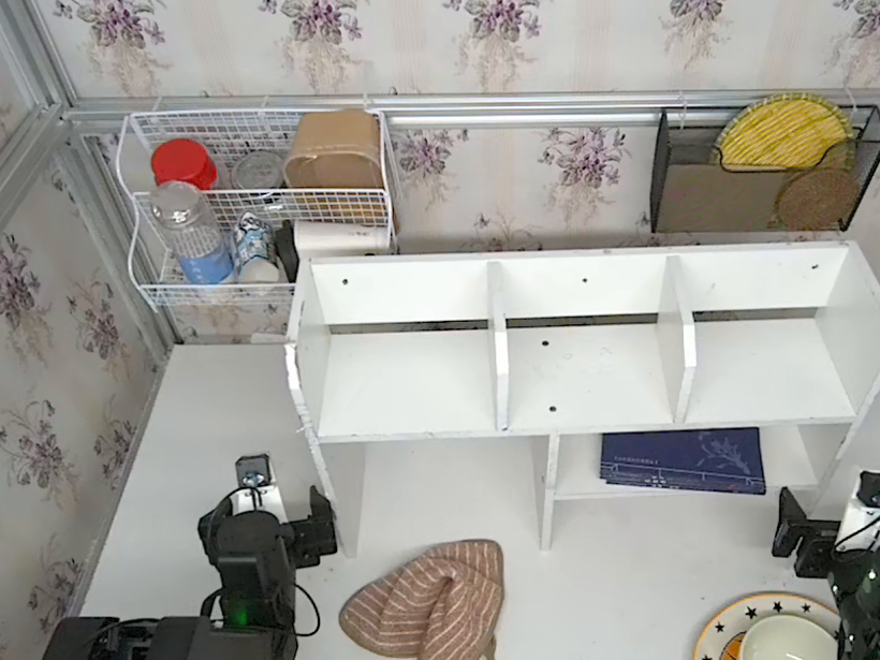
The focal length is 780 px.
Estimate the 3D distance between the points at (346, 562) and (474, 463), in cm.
22.2
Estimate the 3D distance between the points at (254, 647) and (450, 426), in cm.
27.6
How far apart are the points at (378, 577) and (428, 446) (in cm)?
21.3
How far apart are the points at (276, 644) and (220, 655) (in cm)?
11.3
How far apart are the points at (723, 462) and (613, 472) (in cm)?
12.8
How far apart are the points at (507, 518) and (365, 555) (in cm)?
18.4
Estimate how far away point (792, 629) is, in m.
0.859
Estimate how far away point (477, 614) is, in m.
0.901
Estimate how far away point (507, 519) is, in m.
1.003
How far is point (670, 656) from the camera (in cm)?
89.9
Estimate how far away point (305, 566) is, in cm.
87.1
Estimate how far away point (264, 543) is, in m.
0.716
